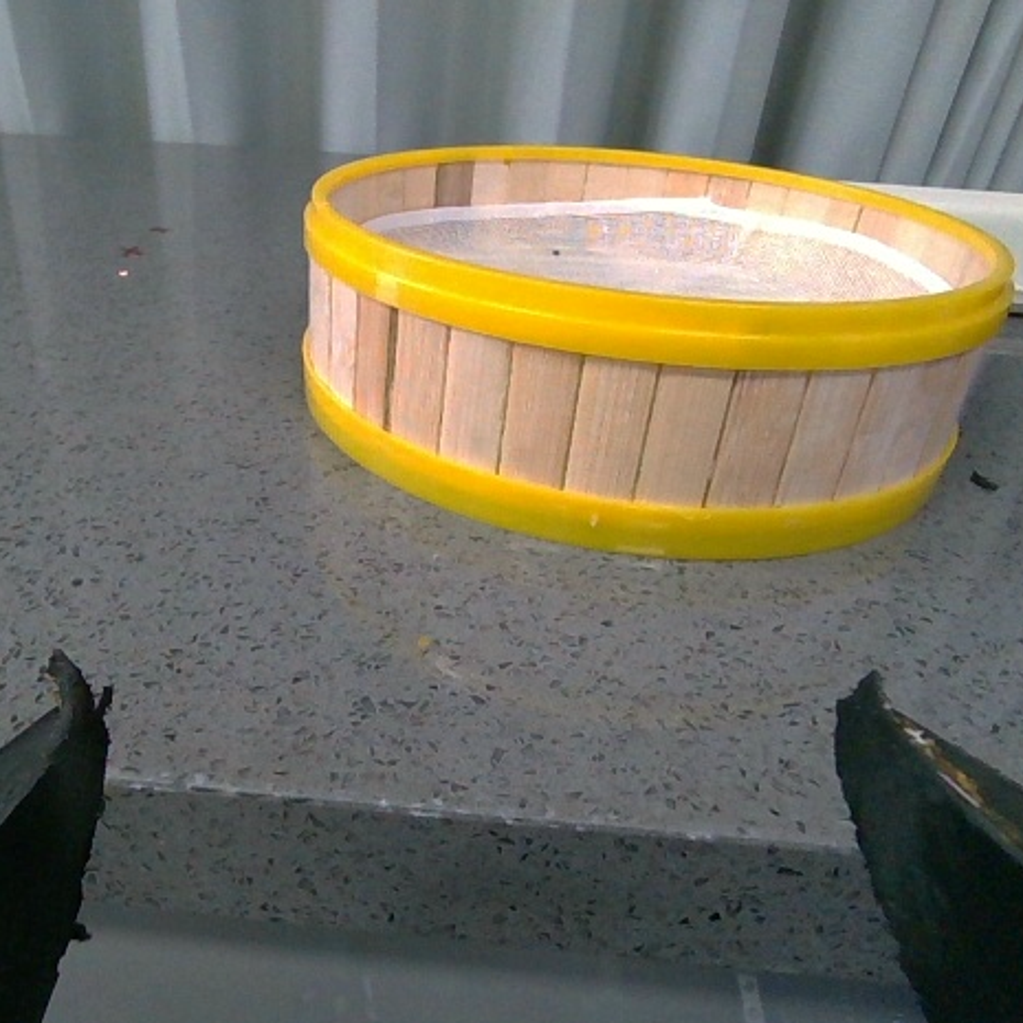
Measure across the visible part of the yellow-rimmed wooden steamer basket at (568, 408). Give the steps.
Physical size ≈ 18.6 cm
Edges: (312, 314), (967, 391)
Size in pixels = √((967 - 312)² + (391 - 314)²) = 660 px
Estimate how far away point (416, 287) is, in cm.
22.2
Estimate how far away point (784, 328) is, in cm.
19.8
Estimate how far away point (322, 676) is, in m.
0.19
